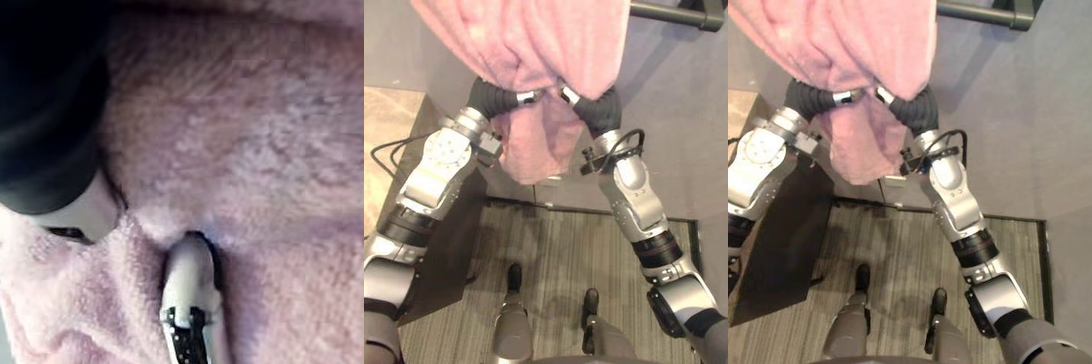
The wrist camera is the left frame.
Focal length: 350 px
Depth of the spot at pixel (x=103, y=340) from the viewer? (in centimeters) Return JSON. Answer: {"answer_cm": 13.0}
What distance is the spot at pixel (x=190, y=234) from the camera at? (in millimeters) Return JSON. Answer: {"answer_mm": 106}
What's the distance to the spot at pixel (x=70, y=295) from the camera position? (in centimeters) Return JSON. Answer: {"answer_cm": 12.7}
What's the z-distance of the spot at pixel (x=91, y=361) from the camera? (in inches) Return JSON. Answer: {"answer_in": 5.4}
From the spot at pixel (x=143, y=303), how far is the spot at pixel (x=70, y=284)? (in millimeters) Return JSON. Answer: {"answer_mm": 29}
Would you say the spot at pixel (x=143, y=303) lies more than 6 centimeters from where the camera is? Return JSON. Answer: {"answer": true}
